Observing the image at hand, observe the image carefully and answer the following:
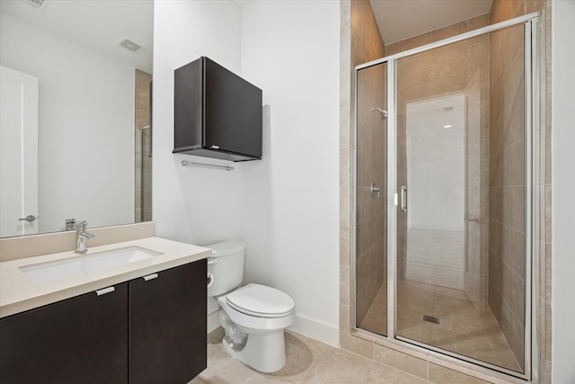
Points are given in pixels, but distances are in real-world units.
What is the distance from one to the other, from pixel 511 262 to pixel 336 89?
1581 mm

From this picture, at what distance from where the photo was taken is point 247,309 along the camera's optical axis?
1.47 meters

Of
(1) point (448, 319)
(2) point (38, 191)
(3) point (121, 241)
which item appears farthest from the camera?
(1) point (448, 319)

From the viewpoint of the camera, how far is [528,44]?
131 cm

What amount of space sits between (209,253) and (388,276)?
4.05ft

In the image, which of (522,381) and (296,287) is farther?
(296,287)

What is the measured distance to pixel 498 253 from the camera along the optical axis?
1.66m

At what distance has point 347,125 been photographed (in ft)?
5.64

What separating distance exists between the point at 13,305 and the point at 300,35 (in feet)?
7.16

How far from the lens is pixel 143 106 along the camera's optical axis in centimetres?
159

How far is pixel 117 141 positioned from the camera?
4.85 ft

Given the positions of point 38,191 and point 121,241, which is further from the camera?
point 121,241

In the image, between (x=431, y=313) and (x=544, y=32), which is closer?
(x=544, y=32)

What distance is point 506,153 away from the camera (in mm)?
1532

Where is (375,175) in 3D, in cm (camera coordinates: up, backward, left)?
(12, -180, -64)

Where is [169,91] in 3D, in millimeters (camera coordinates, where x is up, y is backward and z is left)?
(699, -1701, 821)

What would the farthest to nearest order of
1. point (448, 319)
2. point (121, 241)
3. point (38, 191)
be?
point (448, 319), point (121, 241), point (38, 191)

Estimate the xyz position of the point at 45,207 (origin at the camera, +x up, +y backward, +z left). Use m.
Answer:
(-0.08, -1.22, 1.21)

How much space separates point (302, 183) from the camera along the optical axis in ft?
6.33

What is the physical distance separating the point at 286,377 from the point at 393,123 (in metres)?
1.78

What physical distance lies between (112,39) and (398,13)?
97.5 inches

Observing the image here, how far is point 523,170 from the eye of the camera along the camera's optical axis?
1358 mm

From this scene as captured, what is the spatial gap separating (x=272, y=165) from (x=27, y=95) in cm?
146
